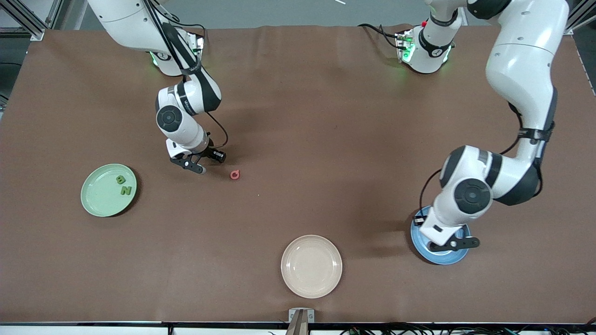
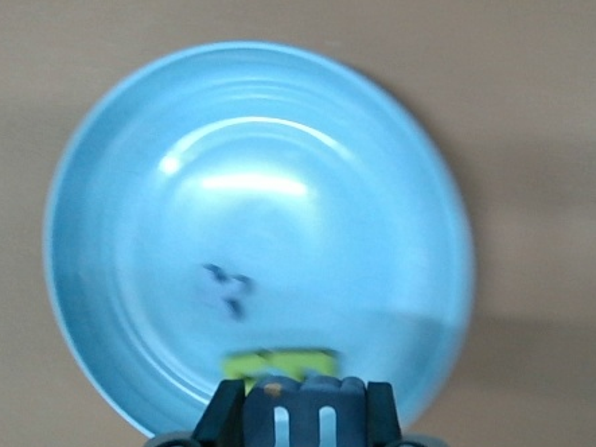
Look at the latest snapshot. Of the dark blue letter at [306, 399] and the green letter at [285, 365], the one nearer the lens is the dark blue letter.
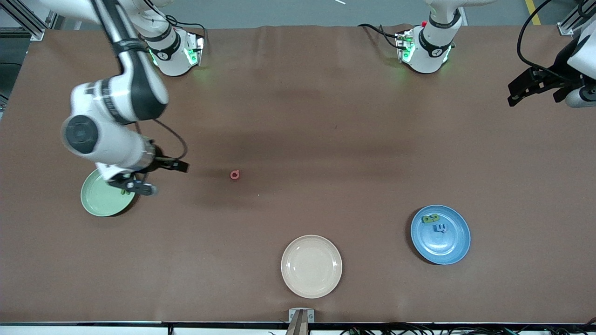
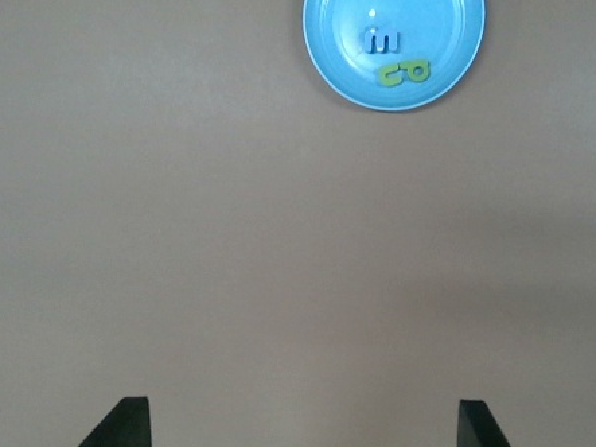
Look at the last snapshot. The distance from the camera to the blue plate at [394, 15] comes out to 59 cm.
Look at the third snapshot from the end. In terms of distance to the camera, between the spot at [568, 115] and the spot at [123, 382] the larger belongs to the spot at [123, 382].
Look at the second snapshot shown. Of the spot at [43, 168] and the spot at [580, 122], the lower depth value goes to the spot at [580, 122].
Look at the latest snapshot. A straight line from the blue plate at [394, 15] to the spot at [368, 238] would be 26 cm long.
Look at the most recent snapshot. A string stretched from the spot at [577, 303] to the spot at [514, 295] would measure 8 cm.
